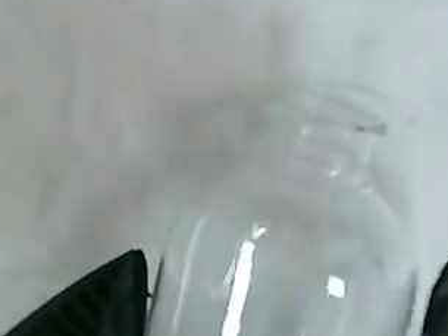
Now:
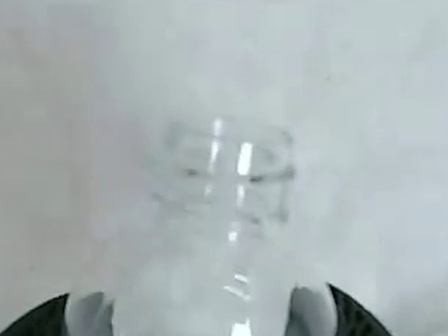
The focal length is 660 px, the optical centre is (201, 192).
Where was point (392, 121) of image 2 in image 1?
out of view
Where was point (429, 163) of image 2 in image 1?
out of view
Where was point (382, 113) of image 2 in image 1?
out of view
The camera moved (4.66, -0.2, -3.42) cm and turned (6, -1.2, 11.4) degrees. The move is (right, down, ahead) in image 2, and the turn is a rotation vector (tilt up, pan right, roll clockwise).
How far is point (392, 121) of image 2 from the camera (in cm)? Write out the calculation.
In image 1: out of view, so can't triangulate
Depth by eye ≈ 16.0 cm
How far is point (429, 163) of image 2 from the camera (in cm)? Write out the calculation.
In image 1: out of view, so can't triangulate
Depth by eye ≈ 16.2 cm
